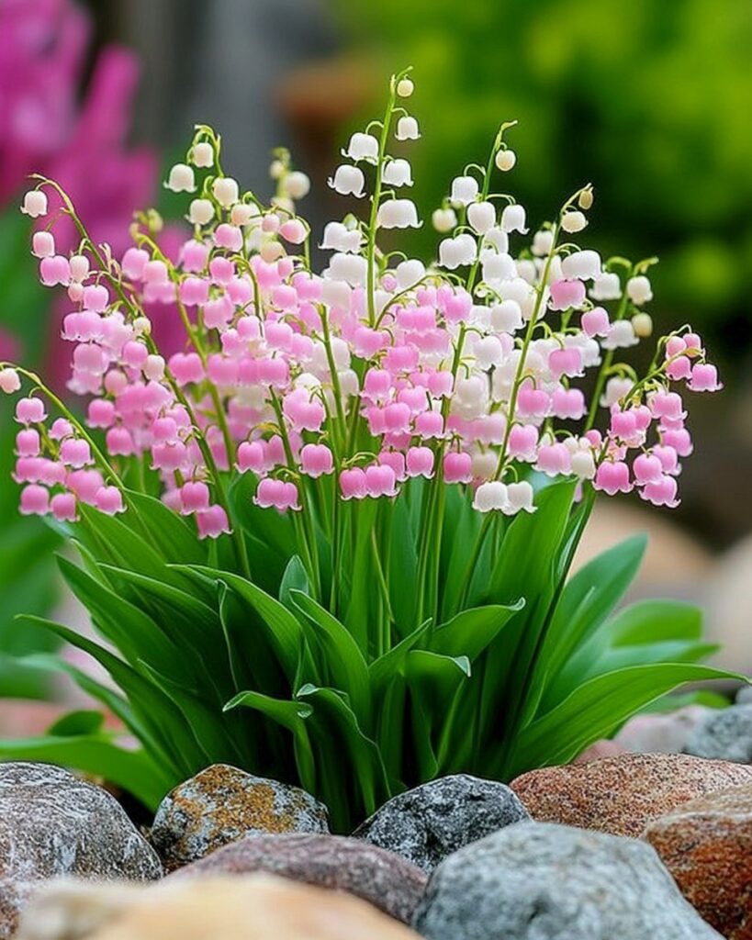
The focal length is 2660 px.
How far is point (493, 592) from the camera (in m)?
0.984
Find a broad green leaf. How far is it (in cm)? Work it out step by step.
Pixel: (597, 711)
Endpoints: (496, 766), (724, 670)
Size in pixels = √((724 - 496)² + (766 - 670)²) = 247 px
Actual size ≈ 9.3 cm
Distance from the camera = focal length × actual size / size in pixels = 2660 × 9.3 / 247 = 100.2 cm
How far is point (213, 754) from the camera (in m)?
1.008
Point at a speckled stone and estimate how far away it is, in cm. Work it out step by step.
Pixel: (323, 867)
Endpoints: (169, 876), (425, 882)
Size in pixels = √((425 - 169)² + (882 - 876)²) = 256 px
Actual size ≈ 7.8 cm
Distance from the camera = focal length × actual size / size in pixels = 2660 × 7.8 / 256 = 81.0 cm
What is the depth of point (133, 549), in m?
0.992
